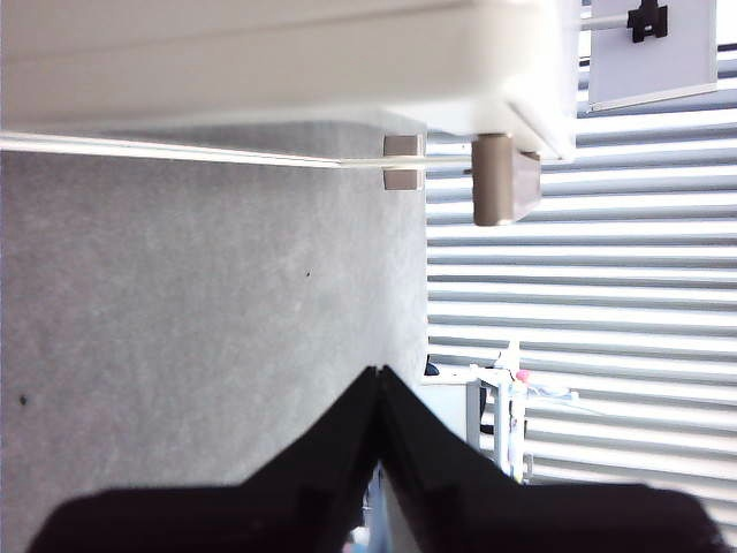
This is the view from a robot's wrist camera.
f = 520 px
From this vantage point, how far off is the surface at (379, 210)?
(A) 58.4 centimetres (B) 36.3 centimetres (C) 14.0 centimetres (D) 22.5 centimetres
(A) 58.4 centimetres
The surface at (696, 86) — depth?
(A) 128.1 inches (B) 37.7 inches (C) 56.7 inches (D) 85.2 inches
(B) 37.7 inches
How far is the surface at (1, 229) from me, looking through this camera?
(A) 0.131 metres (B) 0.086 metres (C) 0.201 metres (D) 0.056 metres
(C) 0.201 metres
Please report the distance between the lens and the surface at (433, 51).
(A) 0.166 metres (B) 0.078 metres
(B) 0.078 metres
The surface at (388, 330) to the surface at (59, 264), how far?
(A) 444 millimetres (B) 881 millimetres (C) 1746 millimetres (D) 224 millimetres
(A) 444 millimetres
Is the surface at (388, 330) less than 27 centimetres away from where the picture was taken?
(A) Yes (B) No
(B) No
